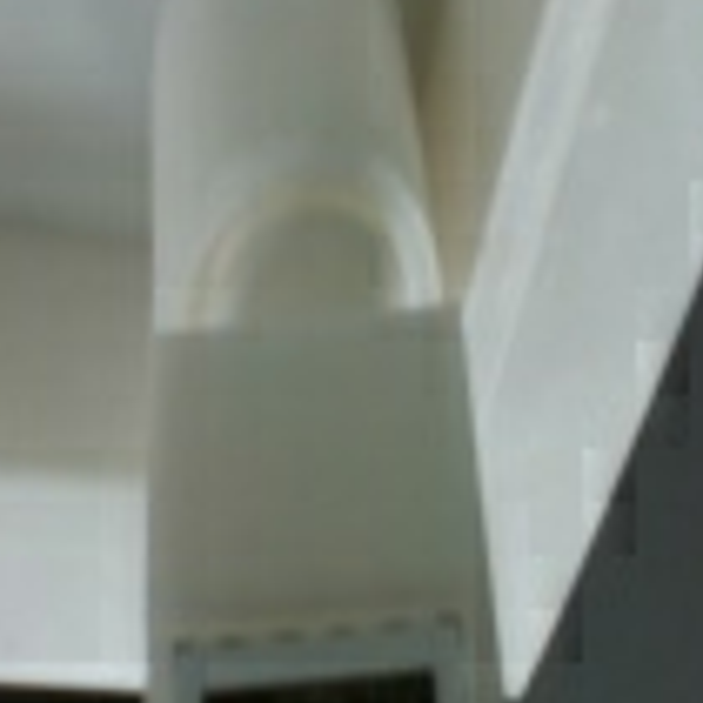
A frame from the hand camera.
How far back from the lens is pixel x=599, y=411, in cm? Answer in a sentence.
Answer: Pixel x=599, y=411 has a depth from the camera of 13.5 centimetres.
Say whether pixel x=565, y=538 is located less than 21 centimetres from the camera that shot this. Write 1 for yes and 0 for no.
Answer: 1
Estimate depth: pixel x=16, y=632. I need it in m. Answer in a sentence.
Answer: From the lens, pixel x=16, y=632 is about 0.142 metres away.
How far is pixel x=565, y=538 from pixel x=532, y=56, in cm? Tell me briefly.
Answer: Straight-line distance, pixel x=565, y=538 to pixel x=532, y=56: 5.0 centimetres.
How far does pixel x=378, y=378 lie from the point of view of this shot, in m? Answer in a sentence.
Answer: Pixel x=378, y=378 lies at roughly 0.087 metres from the camera.
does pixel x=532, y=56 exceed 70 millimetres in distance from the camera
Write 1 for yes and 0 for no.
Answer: 1
